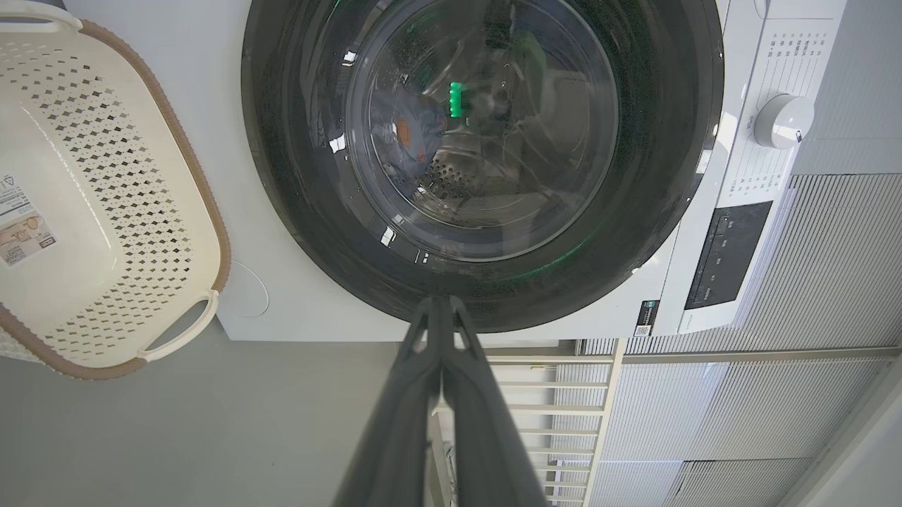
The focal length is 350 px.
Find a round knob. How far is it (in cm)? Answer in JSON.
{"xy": [785, 120], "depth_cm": 30.7}
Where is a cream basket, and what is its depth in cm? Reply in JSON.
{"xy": [106, 212], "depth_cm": 38.9}
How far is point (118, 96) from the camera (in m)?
0.330
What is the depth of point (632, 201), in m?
0.355
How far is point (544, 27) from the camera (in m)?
0.334
